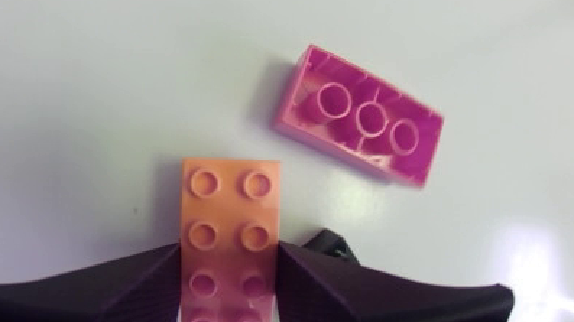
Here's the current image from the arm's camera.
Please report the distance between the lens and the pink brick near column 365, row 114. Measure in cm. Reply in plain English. Roughly 12.2 cm.
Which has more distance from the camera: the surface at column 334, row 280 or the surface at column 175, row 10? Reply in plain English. My answer is the surface at column 175, row 10.
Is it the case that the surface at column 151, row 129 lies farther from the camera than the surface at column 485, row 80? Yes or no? no
